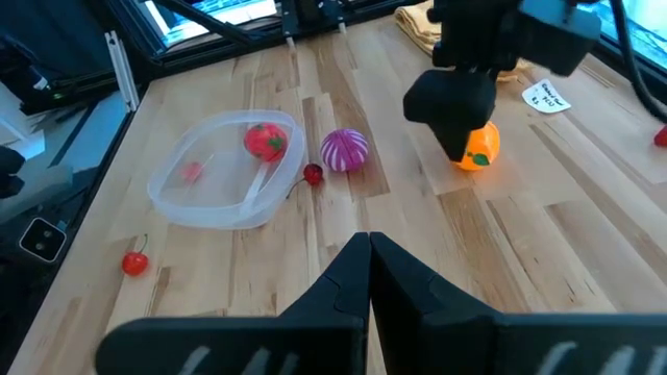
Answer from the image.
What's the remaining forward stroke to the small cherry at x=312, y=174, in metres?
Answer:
0.29 metres
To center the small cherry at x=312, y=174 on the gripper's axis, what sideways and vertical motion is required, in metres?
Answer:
left: 0.04 metres, down: 0.07 metres
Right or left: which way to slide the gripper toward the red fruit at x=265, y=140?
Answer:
left
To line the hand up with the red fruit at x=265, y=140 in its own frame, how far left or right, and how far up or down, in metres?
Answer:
left: 0.10 metres, down: 0.04 metres
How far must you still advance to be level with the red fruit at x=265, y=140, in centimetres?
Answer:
32 centimetres
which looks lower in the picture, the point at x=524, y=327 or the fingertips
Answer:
the point at x=524, y=327
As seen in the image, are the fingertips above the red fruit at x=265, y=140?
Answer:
no
